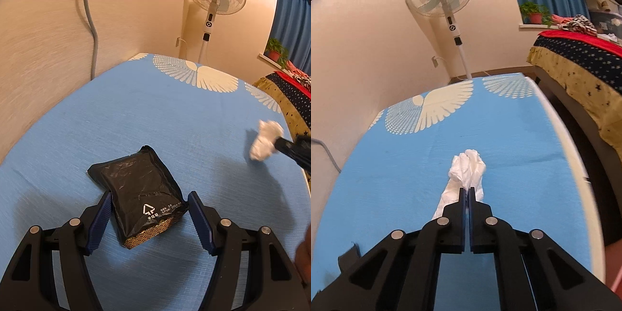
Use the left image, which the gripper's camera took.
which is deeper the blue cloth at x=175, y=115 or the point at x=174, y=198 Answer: blue cloth at x=175, y=115
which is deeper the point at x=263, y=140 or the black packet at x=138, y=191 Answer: point at x=263, y=140
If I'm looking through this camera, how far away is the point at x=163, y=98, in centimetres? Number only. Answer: 24
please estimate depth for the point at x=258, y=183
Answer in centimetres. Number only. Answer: 15
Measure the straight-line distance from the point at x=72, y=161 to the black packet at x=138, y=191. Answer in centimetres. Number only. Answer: 8
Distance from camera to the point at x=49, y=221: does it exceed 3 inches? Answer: Yes.
